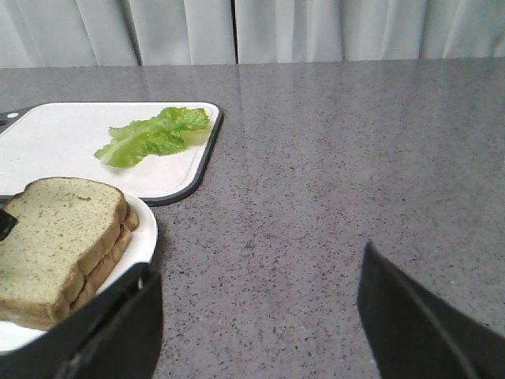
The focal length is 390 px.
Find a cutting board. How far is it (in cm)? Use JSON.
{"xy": [48, 143], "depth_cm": 52.7}
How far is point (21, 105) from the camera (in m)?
0.648
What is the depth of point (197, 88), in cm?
66.9
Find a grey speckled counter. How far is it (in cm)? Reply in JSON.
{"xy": [338, 157], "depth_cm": 47.1}
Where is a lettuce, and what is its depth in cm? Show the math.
Pixel: (154, 136)
Opposite edges: (96, 157), (209, 117)
Size in the image = √((209 - 96)² + (157 - 117)²) = 120 px
Real size ≈ 15.0 cm
Distance from the camera = focal length · real size / size in the image = 390 · 15.0 / 120 = 48.8 cm
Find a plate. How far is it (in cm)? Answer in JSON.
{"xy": [143, 238], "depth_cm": 36.0}
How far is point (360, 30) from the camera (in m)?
0.704
